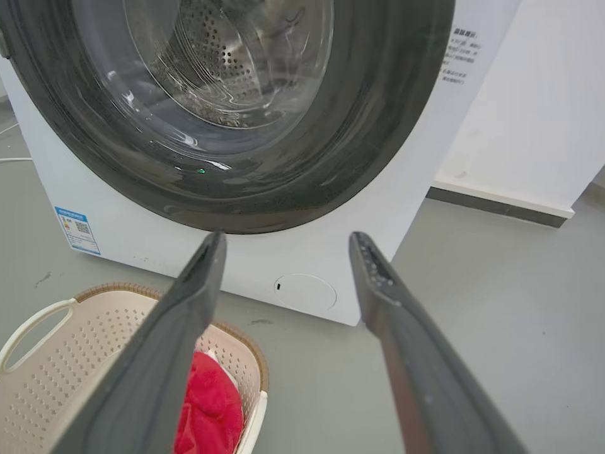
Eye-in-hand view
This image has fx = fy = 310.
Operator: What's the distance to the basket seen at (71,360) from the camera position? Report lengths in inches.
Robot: 17
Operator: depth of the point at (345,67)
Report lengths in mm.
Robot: 295
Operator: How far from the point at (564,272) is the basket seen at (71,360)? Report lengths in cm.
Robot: 118
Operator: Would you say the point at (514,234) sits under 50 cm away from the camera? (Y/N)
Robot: N
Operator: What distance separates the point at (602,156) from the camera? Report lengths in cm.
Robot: 90
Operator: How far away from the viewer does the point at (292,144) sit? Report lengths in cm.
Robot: 36
